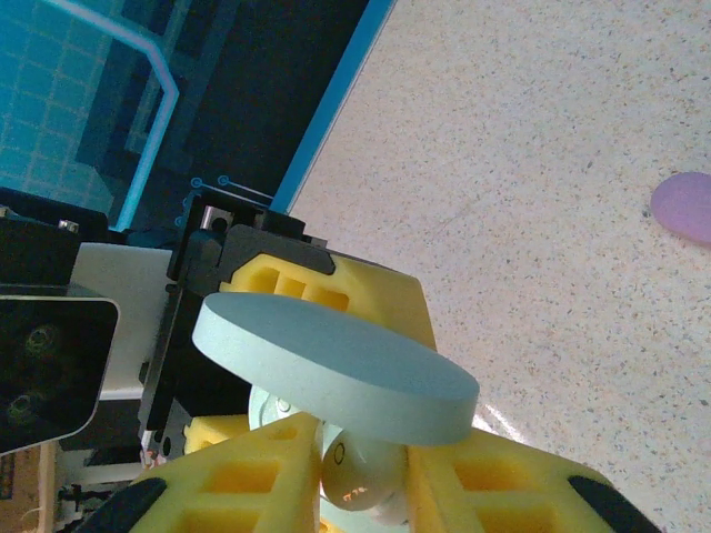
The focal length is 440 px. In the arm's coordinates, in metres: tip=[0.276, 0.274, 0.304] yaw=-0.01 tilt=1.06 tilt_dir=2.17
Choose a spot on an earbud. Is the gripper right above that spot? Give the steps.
Earbud: at (363, 471)
Going straight down, the gripper lands at: (363, 432)
Gap right in the image ≈ 0.008 m
Gap up in the image ≈ -0.007 m
Image right, in the arm's axes = (cos(yaw), sin(yaw)) = (cos(-0.01), sin(-0.01)) = (1.000, -0.010)
Image up, in the arm's axes = (-sin(yaw), cos(yaw)) = (0.010, 1.000)
Move = gap right * image right + gap up * image up = 0.008 * (1.000, -0.010) + (-0.007) * (0.010, 1.000) = (0.008, -0.007) m
New position = tip + move = (0.276, 0.274) + (0.008, -0.007) = (0.284, 0.267) m
Distance to move = sqrt(0.008^2 + (-0.007)^2) = 0.011 m
Lined up (within 0.02 m)? 0.011 < 0.02, so yes
